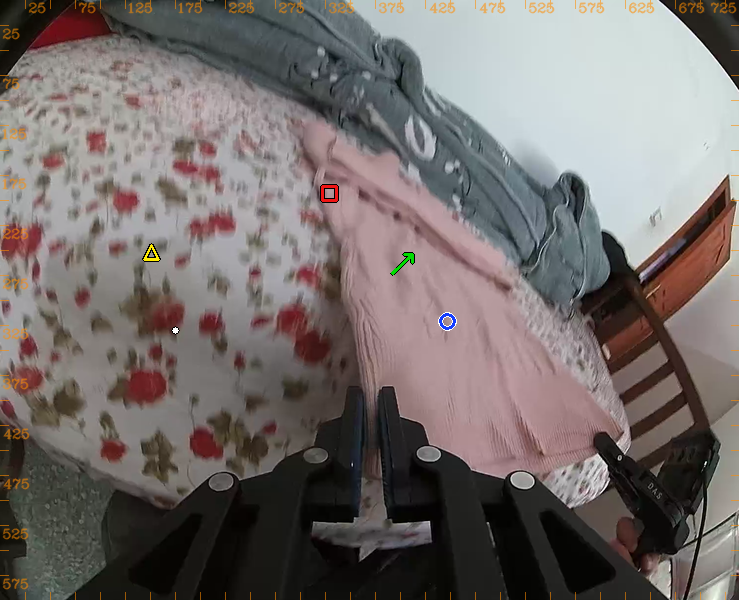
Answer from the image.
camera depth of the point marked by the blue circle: 257 mm
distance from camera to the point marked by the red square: 288 mm
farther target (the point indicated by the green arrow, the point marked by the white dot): the point indicated by the green arrow
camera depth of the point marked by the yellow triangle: 136 mm
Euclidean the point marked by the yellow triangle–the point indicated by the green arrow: 241 mm
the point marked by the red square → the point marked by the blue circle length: 168 mm
